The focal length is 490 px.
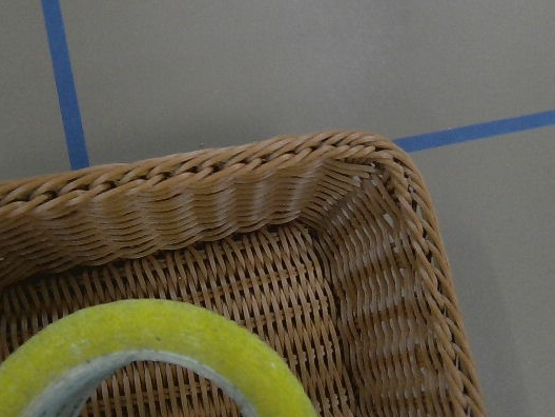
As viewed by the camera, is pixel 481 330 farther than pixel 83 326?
Yes

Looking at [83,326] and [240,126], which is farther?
[240,126]

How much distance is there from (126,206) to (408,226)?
0.132 metres

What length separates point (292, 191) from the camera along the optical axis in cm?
25.3

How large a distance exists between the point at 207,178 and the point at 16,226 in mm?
86

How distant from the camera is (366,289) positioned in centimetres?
25.9

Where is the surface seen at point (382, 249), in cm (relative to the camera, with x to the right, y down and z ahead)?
(5.3, 2.1, 24.9)

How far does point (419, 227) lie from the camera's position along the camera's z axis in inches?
9.15

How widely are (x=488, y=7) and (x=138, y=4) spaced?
24.4 cm

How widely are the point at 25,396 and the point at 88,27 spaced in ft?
0.794

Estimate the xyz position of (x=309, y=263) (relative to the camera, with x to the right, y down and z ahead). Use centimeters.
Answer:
(1.8, 3.2, 27.9)

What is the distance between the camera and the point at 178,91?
297mm

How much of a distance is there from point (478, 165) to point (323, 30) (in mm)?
137

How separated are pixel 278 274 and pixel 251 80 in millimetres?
123

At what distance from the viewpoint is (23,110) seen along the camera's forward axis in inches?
10.90

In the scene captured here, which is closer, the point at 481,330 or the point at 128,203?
the point at 128,203

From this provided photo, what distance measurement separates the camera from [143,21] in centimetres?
30.1

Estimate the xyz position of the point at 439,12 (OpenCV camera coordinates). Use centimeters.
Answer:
(11.3, -13.7, 34.5)

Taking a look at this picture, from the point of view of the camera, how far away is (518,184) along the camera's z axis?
33.2 cm

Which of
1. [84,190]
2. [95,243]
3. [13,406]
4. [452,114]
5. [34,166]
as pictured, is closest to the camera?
[13,406]

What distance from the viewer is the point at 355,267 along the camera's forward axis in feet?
0.866

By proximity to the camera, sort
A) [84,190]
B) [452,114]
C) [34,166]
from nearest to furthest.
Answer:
[84,190], [34,166], [452,114]

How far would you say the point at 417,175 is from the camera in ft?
0.788
